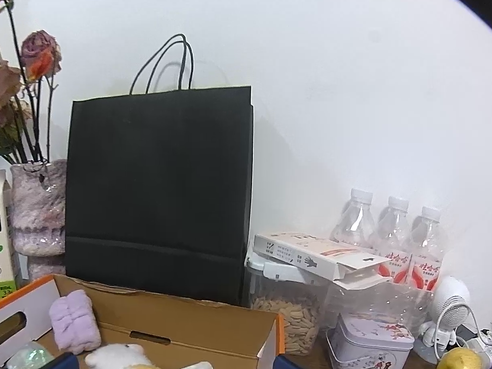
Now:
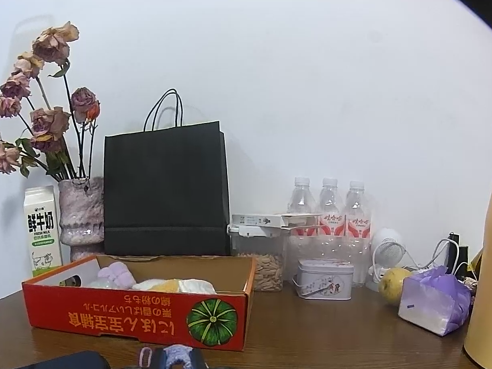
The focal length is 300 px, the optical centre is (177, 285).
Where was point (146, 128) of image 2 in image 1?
[134, 90]
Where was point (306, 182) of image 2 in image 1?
[367, 198]
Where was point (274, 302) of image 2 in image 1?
out of view
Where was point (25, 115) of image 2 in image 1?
out of view
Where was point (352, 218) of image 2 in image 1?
[419, 262]
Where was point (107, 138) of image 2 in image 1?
[75, 103]
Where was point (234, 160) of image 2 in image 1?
[265, 148]
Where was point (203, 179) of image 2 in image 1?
[216, 180]
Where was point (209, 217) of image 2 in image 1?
[219, 241]
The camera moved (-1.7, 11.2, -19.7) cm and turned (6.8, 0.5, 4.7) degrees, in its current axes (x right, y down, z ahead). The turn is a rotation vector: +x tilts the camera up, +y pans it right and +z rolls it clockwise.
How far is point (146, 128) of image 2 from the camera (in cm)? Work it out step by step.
In image 1: (134, 90)
Lens distortion: too large to triangulate
Estimated depth ≈ 64.0 cm
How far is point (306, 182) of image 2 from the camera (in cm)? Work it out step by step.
In image 1: (367, 198)
Lens distortion: too large to triangulate
Estimated depth ≈ 54.7 cm
